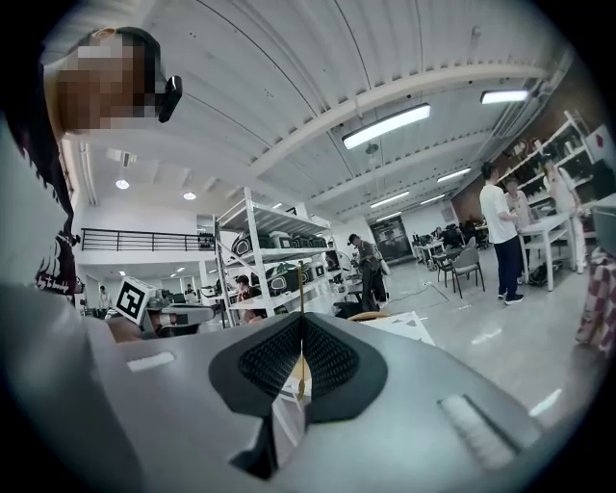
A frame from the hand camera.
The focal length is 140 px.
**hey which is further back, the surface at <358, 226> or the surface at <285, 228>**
Probably the surface at <358, 226>.

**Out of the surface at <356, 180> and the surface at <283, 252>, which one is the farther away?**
My answer is the surface at <356, 180>.

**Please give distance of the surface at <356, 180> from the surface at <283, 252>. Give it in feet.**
Best guess: 9.0 ft.

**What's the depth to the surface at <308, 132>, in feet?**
It's 4.9 ft away.

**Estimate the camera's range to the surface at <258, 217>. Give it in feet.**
The depth is 4.8 ft.

